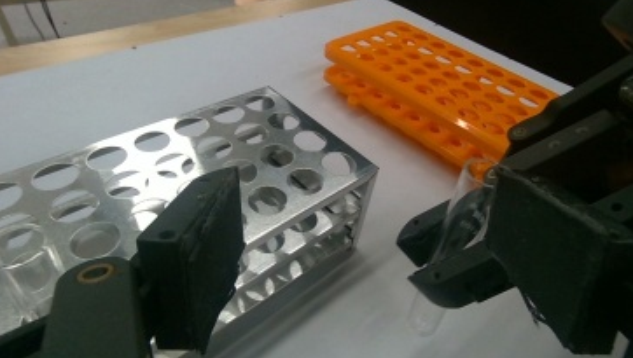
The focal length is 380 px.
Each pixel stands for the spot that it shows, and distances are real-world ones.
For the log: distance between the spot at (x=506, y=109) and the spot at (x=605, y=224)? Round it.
27 centimeters.
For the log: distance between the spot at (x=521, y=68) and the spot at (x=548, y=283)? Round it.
48 centimeters.
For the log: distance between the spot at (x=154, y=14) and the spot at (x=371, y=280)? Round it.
212 centimeters.
